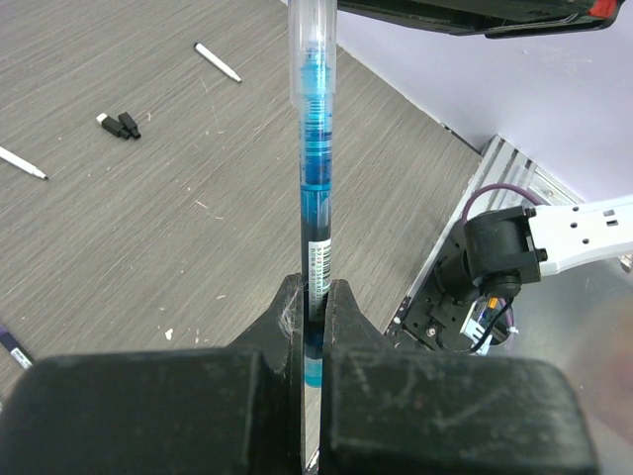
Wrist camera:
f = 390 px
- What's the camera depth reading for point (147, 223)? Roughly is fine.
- 430 mm
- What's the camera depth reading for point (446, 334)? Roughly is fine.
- 478 mm
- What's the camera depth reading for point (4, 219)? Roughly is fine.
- 386 mm
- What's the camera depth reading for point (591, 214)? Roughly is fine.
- 363 mm
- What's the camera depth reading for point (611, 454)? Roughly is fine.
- 494 mm
